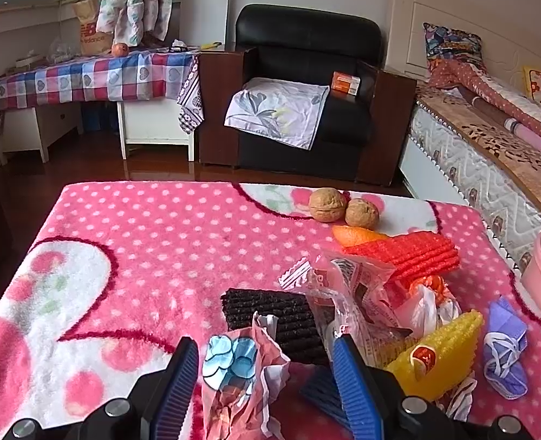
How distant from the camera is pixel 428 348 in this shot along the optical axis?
0.134m

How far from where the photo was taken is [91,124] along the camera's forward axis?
1881 millimetres

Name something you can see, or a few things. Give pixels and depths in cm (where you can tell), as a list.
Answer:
- purple mask (505, 352): 19.7 cm
- pink dotted blanket (142, 243): 29.2 cm
- black armchair (345, 123): 135.2 cm
- black foam net (295, 328)
- crumpled pink wrapper (240, 408): 13.2 cm

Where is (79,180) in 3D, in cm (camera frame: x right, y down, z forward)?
(-90.7, -21.3, 140.7)

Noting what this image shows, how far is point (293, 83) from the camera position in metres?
1.523

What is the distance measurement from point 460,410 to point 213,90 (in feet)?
4.553

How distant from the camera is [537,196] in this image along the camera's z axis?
23.10 inches

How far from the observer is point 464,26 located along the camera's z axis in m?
1.507

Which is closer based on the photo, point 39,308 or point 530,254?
point 39,308

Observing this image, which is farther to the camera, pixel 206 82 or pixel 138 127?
pixel 138 127

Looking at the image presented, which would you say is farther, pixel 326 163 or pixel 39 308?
pixel 326 163

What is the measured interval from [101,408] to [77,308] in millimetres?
189

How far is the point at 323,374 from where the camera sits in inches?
7.50

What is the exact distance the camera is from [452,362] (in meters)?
0.139

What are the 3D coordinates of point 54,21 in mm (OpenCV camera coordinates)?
(-1447, -1418, 1626)

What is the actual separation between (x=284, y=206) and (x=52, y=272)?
0.240 meters

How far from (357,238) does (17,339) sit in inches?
11.77

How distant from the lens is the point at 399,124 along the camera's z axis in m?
1.350
